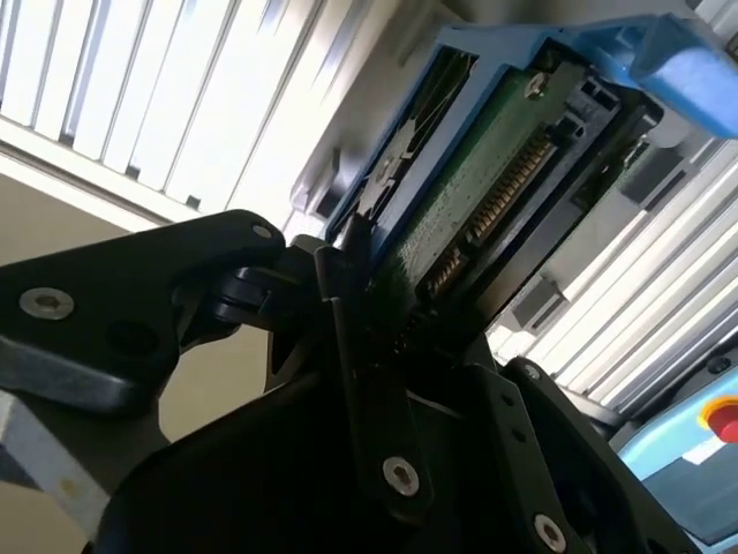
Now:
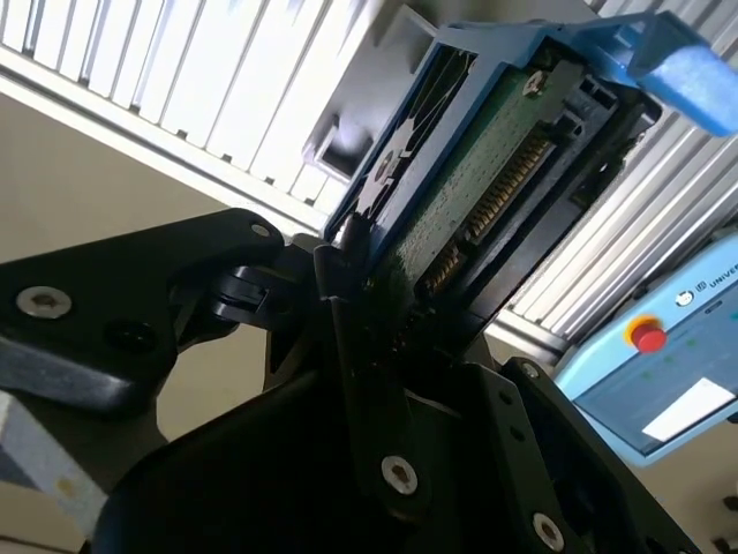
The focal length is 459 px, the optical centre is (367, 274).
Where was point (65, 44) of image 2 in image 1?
out of view
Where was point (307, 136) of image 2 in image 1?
[299, 173]
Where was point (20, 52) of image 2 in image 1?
out of view
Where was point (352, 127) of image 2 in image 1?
[354, 164]
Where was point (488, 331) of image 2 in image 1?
hidden
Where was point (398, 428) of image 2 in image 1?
on the gripper
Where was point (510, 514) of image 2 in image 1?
on the gripper
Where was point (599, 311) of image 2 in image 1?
[660, 381]
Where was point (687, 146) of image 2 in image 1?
out of view
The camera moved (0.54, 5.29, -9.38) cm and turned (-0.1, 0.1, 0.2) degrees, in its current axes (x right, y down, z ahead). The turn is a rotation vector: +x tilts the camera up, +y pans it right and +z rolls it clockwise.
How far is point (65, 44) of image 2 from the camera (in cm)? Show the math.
In image 1: out of view, so can't triangulate
Estimated depth ≈ 35.0 cm
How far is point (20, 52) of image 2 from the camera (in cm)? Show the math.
In image 1: out of view, so can't triangulate
Estimated depth ≈ 35.2 cm
